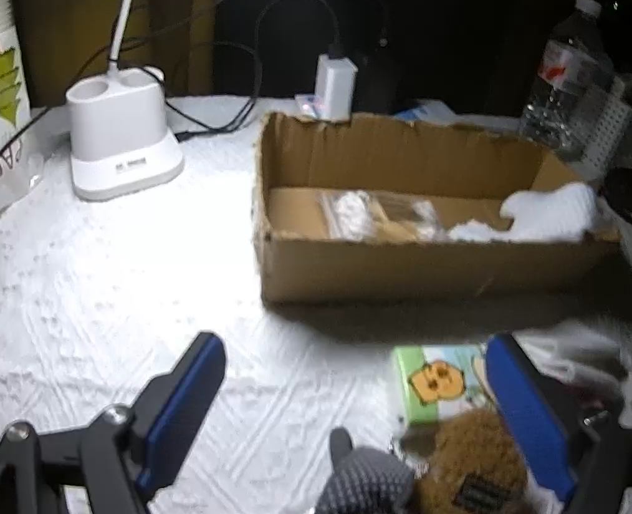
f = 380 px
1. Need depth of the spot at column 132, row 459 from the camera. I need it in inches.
2.7in
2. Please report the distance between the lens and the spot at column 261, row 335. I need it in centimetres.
22.0cm
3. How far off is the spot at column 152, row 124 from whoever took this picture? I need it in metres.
0.309m
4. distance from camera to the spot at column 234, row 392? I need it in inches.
7.6in
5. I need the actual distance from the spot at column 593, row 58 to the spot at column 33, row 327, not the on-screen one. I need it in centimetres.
58.2cm
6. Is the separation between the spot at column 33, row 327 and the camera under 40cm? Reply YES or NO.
YES
